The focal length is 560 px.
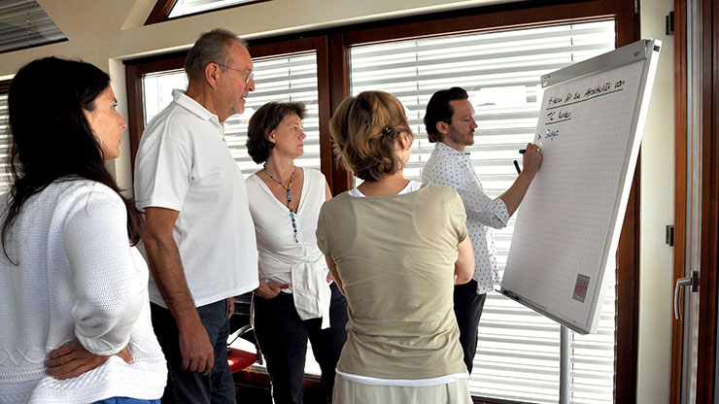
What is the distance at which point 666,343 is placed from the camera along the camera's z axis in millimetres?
2373

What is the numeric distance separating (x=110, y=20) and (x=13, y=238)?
2.83 m

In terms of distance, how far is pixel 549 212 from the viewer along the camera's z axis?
185 cm

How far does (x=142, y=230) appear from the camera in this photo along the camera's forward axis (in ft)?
4.16

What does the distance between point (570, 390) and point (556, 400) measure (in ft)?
0.31

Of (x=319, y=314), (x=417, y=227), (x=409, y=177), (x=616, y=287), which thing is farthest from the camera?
(x=409, y=177)

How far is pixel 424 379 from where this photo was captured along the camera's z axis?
139 centimetres

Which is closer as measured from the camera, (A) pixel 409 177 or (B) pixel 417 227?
(B) pixel 417 227

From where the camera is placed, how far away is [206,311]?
1713 millimetres

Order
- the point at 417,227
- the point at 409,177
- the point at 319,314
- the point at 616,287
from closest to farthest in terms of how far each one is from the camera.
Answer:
the point at 417,227, the point at 319,314, the point at 616,287, the point at 409,177

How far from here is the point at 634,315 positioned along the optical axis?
8.14 feet

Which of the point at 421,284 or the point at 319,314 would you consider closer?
the point at 421,284

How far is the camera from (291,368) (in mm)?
2170

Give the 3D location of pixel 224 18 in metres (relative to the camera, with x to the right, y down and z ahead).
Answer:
(-0.75, -1.02, 3.15)

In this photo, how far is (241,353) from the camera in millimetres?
3193

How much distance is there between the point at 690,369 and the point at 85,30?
12.3 feet

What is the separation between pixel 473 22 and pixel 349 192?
5.15 feet

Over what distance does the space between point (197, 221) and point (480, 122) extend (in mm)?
1572

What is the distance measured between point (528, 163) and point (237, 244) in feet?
3.35

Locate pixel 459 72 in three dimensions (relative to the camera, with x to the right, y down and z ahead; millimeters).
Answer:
(492, -640, 2787)

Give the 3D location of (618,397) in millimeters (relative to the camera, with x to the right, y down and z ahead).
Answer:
(1160, 877, 2529)

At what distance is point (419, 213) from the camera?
1380 millimetres
